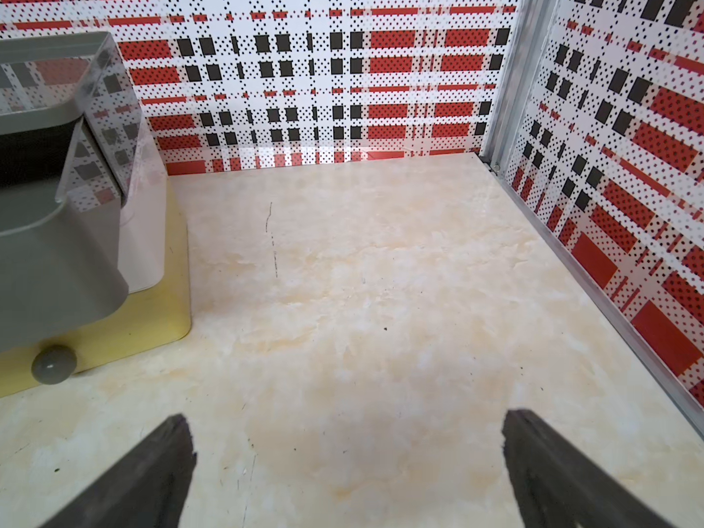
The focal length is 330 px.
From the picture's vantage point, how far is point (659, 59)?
33.7 cm

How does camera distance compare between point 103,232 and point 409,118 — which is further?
point 409,118

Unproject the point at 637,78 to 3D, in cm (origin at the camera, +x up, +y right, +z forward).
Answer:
(19.0, 31.3, 36.2)

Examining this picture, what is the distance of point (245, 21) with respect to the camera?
455mm

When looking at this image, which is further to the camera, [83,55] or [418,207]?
[418,207]

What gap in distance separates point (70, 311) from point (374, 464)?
0.222 m

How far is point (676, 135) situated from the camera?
33.2 centimetres

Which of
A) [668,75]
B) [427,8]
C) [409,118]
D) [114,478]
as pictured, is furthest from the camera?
[409,118]

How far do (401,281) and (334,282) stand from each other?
3.07 inches

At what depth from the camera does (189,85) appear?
0.496 metres

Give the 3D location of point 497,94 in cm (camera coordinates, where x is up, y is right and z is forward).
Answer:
(27.0, 24.9, 56.2)

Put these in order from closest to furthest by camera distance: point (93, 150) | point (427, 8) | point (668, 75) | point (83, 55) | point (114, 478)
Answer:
point (114, 478), point (93, 150), point (83, 55), point (668, 75), point (427, 8)

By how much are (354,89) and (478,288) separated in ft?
1.190

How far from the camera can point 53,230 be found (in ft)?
0.449

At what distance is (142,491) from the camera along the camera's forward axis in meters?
0.079

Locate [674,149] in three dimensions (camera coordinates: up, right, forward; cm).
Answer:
(10.8, 32.4, 33.5)

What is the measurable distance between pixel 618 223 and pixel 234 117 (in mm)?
567

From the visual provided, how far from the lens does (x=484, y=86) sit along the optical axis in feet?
1.810

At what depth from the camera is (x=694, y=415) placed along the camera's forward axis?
33.7 centimetres

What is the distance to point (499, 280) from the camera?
0.390m

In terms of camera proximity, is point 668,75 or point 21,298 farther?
point 668,75

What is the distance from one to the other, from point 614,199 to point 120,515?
51.6 centimetres

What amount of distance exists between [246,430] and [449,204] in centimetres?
37.9
